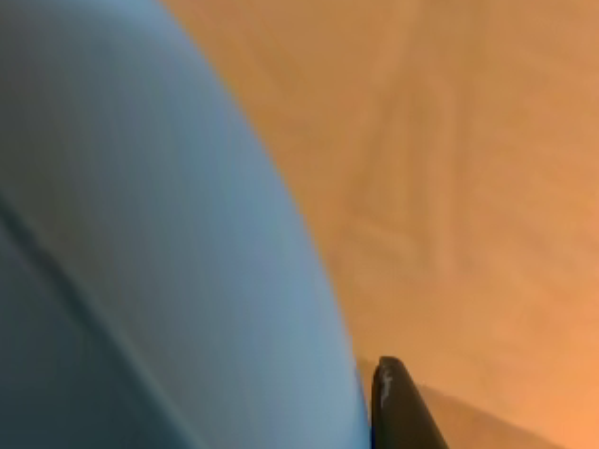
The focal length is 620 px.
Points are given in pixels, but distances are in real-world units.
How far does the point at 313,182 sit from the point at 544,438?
329 millimetres

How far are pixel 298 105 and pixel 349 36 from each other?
2.60 inches

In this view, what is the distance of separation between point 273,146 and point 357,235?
0.097 metres

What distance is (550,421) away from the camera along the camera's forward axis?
1.788 ft

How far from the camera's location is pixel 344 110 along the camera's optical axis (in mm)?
428

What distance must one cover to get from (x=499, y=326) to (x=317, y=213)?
17.5 centimetres

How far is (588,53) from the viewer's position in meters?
0.349

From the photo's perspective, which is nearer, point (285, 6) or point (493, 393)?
point (285, 6)

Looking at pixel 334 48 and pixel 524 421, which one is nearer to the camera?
pixel 334 48

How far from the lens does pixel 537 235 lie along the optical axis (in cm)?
43.4

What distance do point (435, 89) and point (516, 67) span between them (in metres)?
0.054

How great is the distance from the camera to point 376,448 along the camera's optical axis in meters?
0.075

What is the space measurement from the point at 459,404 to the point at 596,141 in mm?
296

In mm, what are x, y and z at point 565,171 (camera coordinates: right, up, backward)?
(178, 35, -397)

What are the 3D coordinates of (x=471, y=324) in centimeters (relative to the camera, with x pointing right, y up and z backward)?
(14.3, -8.3, -50.7)

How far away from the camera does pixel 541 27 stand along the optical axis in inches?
13.76

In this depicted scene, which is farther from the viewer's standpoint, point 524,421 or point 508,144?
point 524,421

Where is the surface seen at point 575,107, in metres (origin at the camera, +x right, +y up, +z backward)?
(0.173, 0.074, -0.370)

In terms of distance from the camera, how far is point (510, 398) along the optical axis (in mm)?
543

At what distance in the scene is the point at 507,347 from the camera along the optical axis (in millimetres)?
509

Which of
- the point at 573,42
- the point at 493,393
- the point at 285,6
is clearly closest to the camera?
the point at 573,42

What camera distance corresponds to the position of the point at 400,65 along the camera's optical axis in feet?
1.293

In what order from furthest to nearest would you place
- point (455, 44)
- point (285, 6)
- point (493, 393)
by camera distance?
point (493, 393), point (285, 6), point (455, 44)
